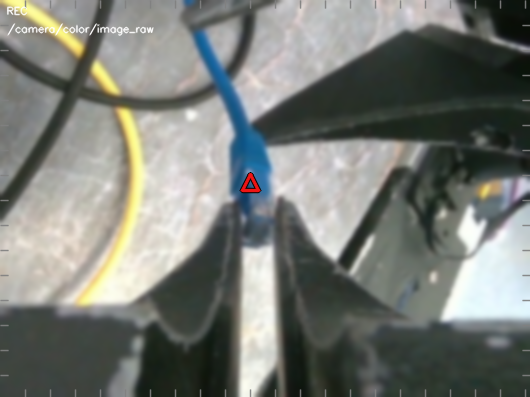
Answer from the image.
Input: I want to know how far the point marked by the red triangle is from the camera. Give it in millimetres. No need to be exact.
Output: 151 millimetres
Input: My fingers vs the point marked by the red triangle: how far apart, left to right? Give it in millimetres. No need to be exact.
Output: left by 3 millimetres
